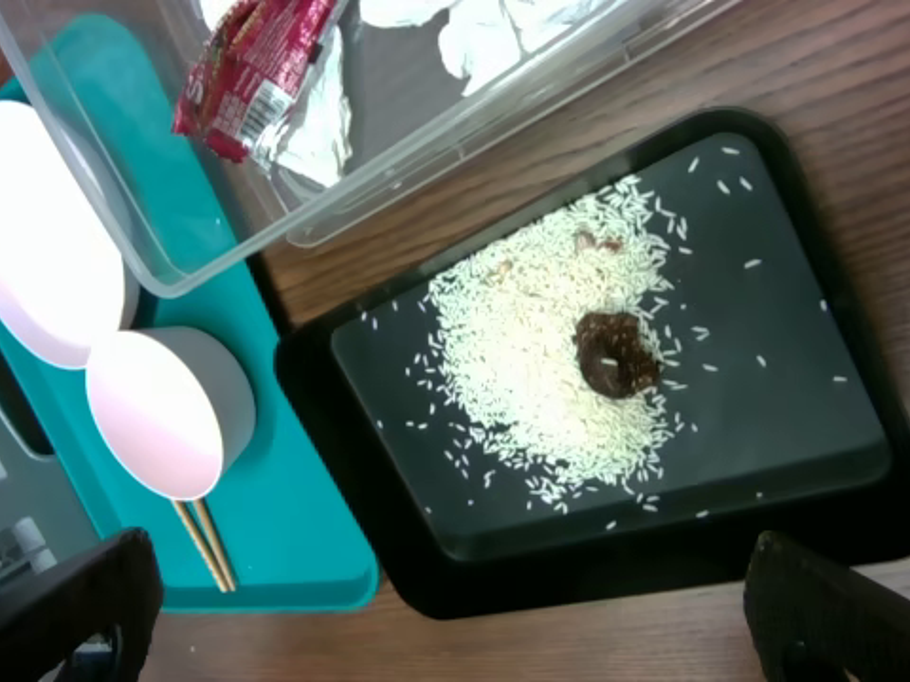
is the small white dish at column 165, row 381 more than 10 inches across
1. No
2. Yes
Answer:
1.
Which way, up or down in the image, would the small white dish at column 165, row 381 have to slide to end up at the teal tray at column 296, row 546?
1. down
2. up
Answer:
1.
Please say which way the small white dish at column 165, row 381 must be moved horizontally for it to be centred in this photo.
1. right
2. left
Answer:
1.
